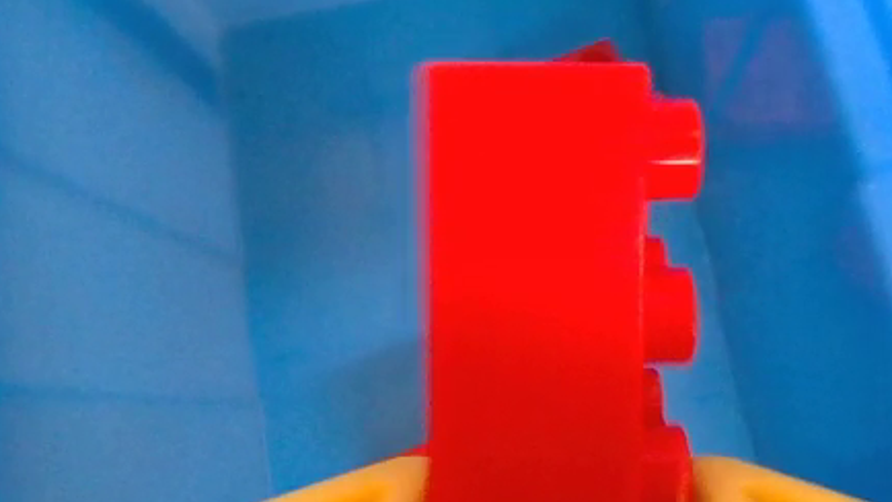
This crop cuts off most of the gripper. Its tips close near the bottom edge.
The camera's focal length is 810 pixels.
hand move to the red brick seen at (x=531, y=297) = 0.003 m to the left, 0.031 m up, 0.005 m back
